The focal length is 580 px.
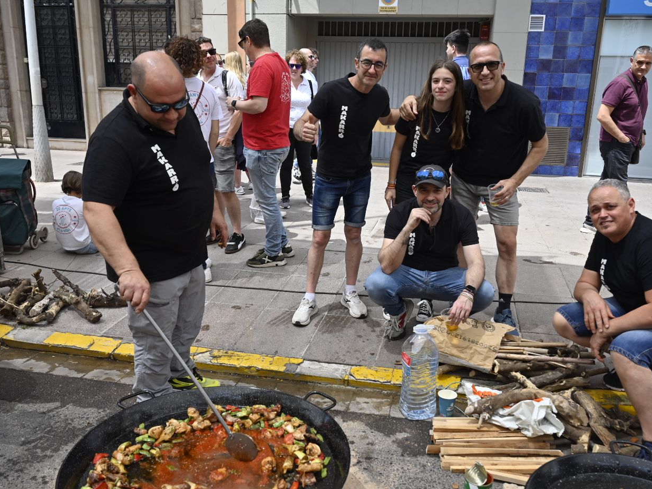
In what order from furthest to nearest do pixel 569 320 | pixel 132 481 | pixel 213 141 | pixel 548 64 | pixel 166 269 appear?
pixel 548 64 > pixel 213 141 > pixel 569 320 > pixel 166 269 > pixel 132 481

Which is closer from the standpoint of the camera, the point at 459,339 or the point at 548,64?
the point at 459,339

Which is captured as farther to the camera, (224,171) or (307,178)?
(307,178)

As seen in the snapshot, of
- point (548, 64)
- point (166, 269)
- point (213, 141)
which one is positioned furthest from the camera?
point (548, 64)

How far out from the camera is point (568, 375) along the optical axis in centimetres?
404

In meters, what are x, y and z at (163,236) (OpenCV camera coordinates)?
(-0.91, -0.04, 3.32)

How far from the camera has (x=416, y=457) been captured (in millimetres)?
3479

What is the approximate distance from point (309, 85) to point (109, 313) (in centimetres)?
516

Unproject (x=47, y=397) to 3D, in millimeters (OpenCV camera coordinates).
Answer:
(-1997, 1095, 4231)

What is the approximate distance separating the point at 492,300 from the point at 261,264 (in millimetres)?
2799

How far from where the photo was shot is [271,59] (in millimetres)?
5878

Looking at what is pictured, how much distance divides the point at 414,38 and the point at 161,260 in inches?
412

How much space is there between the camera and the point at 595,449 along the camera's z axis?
334cm

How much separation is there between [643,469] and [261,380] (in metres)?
2.65

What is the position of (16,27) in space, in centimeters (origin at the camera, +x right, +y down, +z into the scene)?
(-716, -503, 1381)

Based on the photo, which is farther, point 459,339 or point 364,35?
point 364,35

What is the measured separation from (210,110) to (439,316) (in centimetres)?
316

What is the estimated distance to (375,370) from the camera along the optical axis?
14.3 ft

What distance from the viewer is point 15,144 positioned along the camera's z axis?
14194mm

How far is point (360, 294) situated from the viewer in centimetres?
566

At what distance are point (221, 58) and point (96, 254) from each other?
6.00m

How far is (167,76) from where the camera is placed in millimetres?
2974

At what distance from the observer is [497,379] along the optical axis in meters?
4.14
